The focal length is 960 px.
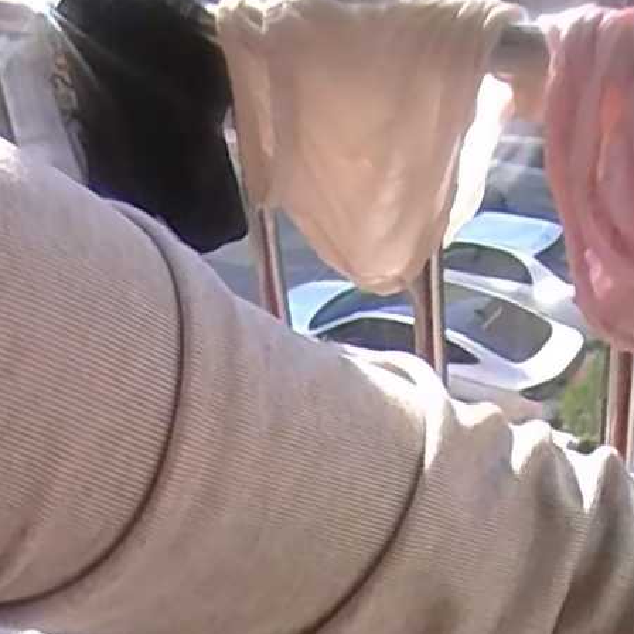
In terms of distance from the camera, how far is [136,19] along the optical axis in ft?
2.222

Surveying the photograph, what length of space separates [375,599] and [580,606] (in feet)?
0.238

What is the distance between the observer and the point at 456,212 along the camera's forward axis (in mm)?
661

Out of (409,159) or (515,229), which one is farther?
(515,229)

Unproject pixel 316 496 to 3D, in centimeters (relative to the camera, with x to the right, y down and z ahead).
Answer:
(0.0, 4.7, 25.1)

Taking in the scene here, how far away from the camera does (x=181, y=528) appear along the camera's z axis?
9.34 inches

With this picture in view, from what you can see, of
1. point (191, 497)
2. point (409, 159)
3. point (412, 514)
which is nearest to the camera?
point (191, 497)

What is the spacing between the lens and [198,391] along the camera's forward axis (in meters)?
0.235

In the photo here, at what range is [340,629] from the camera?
10.37 inches

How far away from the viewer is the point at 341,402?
10.42 inches

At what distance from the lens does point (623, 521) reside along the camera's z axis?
0.288m

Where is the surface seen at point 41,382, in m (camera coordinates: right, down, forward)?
(-0.061, 0.015, 0.214)

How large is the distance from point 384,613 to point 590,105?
316 millimetres

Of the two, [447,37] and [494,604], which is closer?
[494,604]

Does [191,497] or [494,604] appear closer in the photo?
[191,497]

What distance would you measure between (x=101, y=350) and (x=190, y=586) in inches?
2.89

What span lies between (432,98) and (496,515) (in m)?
0.329

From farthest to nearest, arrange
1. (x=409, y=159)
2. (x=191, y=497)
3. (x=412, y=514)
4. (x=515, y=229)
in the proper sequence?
(x=515, y=229)
(x=409, y=159)
(x=412, y=514)
(x=191, y=497)

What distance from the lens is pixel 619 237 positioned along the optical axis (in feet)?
1.629

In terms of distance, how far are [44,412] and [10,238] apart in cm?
3.9

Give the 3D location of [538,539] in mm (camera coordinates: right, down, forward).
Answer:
(66, 66, 280)

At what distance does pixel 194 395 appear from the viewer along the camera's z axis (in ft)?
0.768

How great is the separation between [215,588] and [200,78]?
46.8 cm
